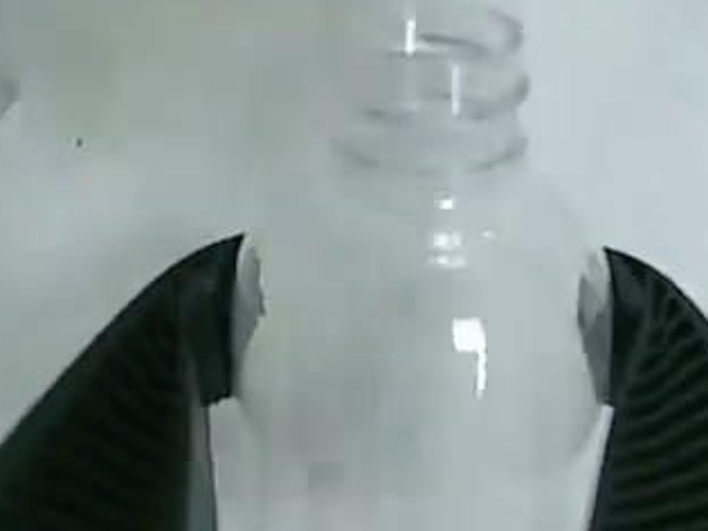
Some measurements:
how far away is pixel (73,21) from the camera in this shot
Use centimetres. Leave out the unit.
16.5
What depth would a depth sensor at the camera report for pixel (673,410) in centimetres? Leave out the unit.
10.5
depth of pixel (688,91)
Use centimetres. Leave out the unit.
16.3
Is it the case that pixel (646,307) lies farther from the camera than pixel (700,140)? Reply YES or NO.
NO.
At what distance from the camera does pixel (219,39) appear in centimetres? Leave out the unit.
16.4
Is it more than 7 centimeters from the camera to pixel (304,34)? Reply YES or NO.
YES.
I'm wondering how far pixel (673,410) is from pixel (700,140). Use centimetres. Leave out the unit.
7.6
